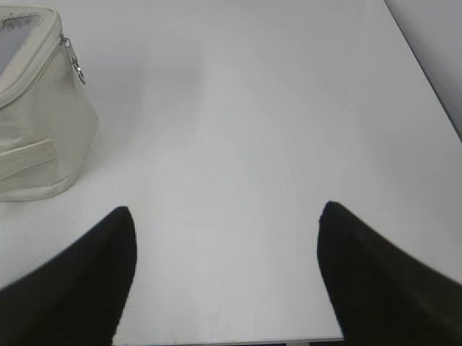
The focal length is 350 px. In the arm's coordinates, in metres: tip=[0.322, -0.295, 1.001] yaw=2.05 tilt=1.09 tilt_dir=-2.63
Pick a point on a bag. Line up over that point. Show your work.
Bag: at (40, 122)
Spot straight below the gripper: (240, 345)
Gap right in the picture ≈ -0.159 m
Gap up in the picture ≈ 0.154 m
Picture right, in the arm's axes = (cos(yaw), sin(yaw)) = (cos(2.05), sin(2.05)) = (-0.461, 0.887)
Picture up, in the arm's axes = (-sin(yaw), cos(yaw)) = (-0.887, -0.461)
Move = gap right × picture right + gap up × picture up = -0.159 × (-0.461, 0.887) + 0.154 × (-0.887, -0.461) = (-0.063, -0.212) m
Target = tip + move = (0.322, -0.295) + (-0.063, -0.212) = (0.259, -0.507) m
Distance to move = √((-0.063)² + (-0.212)²) = 0.221 m
Already lined up (within 0.02 m)? 0.221 ≥ 0.02, so no
